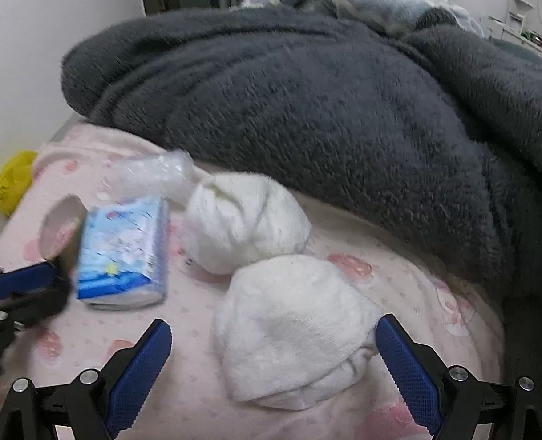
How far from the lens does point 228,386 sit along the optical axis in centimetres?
10.6

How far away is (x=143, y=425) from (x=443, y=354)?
6.42 inches

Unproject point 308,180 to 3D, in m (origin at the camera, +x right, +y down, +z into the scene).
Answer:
(0.023, -0.025, 0.171)

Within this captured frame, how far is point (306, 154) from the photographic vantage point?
6.21 inches

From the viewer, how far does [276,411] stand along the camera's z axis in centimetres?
10.4

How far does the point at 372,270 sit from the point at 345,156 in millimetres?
70

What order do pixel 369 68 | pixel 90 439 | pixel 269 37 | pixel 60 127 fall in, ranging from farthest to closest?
pixel 60 127 → pixel 269 37 → pixel 369 68 → pixel 90 439

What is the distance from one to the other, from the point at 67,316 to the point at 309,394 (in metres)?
0.15

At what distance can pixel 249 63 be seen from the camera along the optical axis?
0.19m

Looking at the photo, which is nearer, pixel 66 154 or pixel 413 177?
pixel 413 177

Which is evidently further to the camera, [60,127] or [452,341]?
[60,127]

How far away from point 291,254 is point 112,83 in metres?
0.27

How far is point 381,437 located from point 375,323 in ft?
0.20

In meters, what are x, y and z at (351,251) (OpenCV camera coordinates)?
(0.051, 0.020, 0.166)

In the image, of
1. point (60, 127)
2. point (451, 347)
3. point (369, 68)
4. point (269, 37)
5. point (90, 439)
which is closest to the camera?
point (90, 439)

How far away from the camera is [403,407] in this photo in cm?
10.2

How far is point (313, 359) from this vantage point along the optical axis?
0.10m

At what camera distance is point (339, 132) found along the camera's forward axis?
0.487 ft

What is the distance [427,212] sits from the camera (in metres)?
0.13

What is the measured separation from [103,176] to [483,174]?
28.2 cm

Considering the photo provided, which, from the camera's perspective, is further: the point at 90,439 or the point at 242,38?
the point at 242,38

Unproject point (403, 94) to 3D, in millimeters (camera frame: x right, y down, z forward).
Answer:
(87, -85, 153)

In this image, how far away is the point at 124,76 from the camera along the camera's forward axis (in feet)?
0.76
